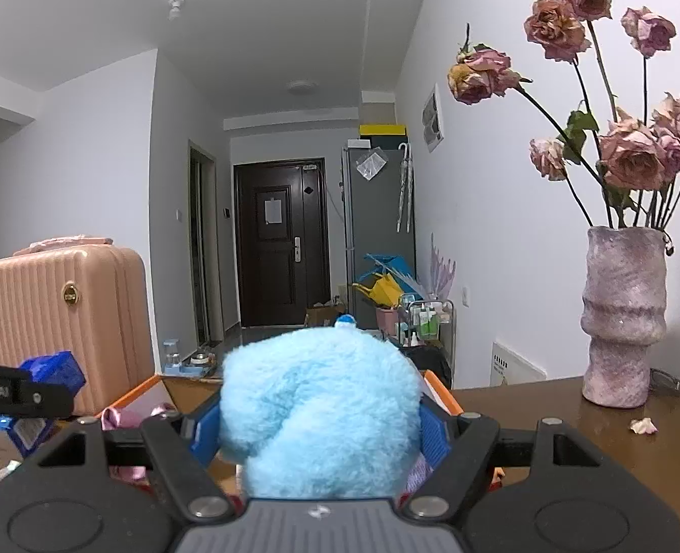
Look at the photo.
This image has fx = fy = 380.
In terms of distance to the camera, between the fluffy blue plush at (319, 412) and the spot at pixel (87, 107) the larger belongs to the spot at pixel (87, 107).
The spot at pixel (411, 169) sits 291 centimetres from the camera.
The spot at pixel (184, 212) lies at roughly 318 centimetres from the camera.
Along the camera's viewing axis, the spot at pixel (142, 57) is 239 centimetres out.
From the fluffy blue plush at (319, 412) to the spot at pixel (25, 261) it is 50 centimetres.
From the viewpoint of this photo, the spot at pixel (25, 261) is 38 centimetres away.
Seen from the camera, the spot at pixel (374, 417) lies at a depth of 11 centimetres.
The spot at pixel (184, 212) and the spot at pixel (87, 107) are 136 centimetres apart.
